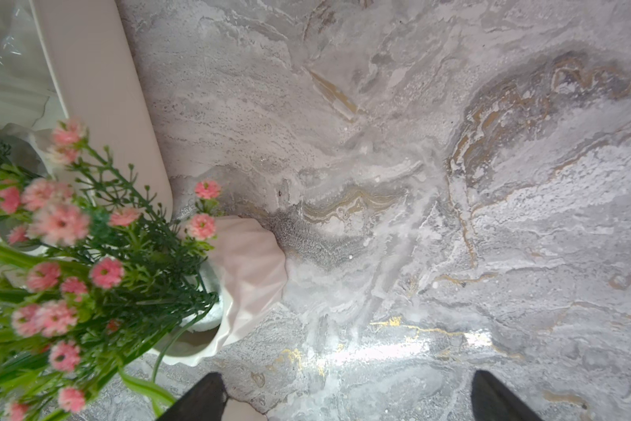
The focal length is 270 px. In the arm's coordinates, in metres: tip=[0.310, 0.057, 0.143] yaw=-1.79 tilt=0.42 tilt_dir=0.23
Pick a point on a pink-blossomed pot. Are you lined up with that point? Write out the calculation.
Pink-blossomed pot: pixel (243, 268)
Spot straight below the gripper: (376, 285)
Gap right in the picture ≈ -0.083 m
Gap up in the picture ≈ 0.023 m
Picture right, in the arm's axes = (cos(yaw), sin(yaw)) = (cos(-1.79), sin(-1.79)) = (-0.217, -0.976)
Picture up, in the arm's axes = (-sin(yaw), cos(yaw)) = (0.976, -0.217)
Move = gap right · picture right + gap up · picture up = -0.083 · (-0.217, -0.976) + 0.023 · (0.976, -0.217) = (0.040, 0.076) m
Target = tip + move = (0.310, 0.057) + (0.040, 0.076) = (0.350, 0.133) m
Length of the move = √(0.040² + 0.076²) = 0.086 m
Lined up (within 0.02 m)? 0.086 ≥ 0.02, so no
